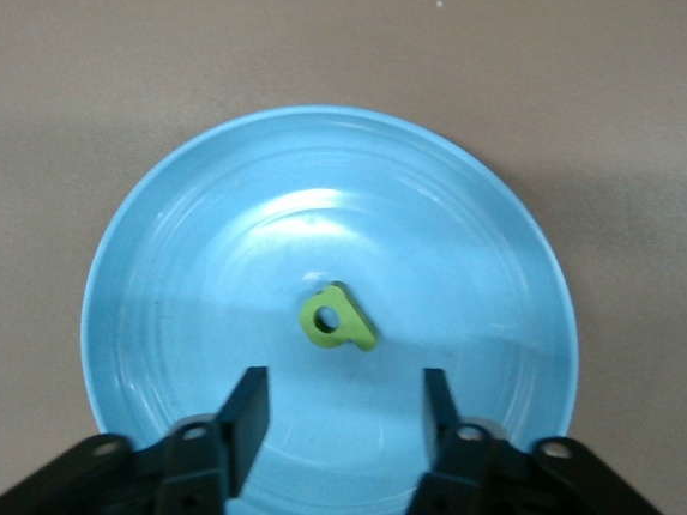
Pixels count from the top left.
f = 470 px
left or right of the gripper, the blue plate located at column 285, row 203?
left

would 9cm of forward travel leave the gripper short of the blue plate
No

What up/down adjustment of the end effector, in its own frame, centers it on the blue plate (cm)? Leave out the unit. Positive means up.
7.2

